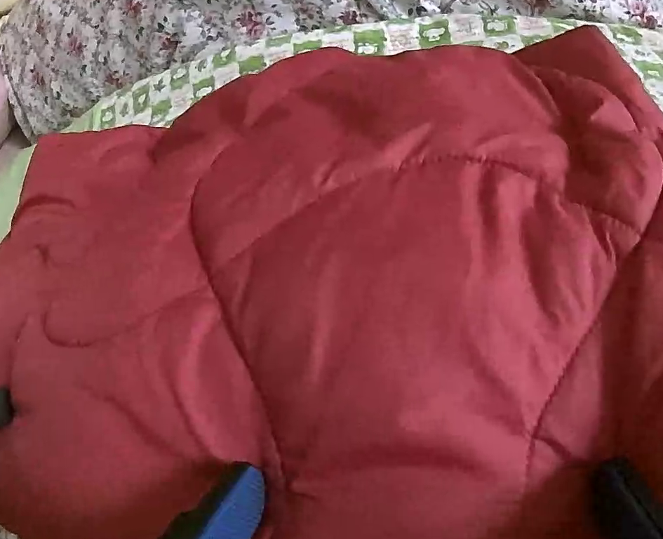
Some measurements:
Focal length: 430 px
- the surface at <161, 324> distance from lens: 135 mm
- the surface at <611, 386> distance to camera: 91 mm
- range to the surface at <572, 354>: 97 mm
- the surface at <137, 460> z distance from camera: 112 mm
- point-to-point distance the surface at <572, 354>–the surface at <137, 460>: 128 mm
- the surface at <131, 33> range from camera: 566 mm
